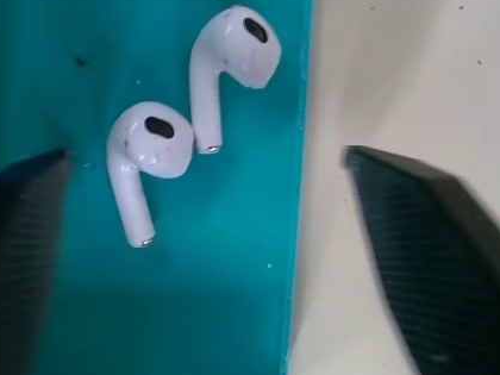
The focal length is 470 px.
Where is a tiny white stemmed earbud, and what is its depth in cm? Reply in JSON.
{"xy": [150, 142], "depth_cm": 10.3}
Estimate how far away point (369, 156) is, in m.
0.09
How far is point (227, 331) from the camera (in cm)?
12.5
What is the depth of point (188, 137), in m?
0.11
